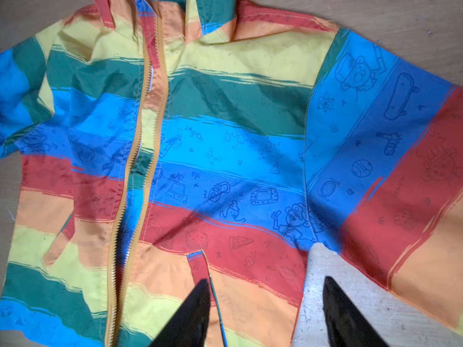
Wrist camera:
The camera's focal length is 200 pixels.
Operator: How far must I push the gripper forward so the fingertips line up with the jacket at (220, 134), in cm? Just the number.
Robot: 17.5
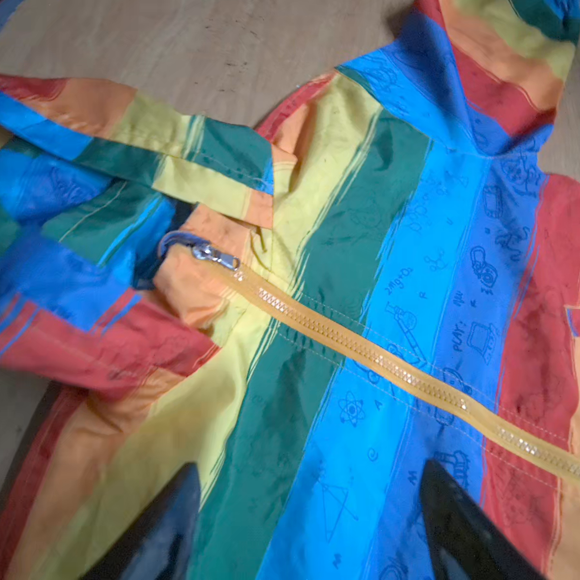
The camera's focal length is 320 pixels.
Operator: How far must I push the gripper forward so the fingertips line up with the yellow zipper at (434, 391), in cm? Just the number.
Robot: 10.5
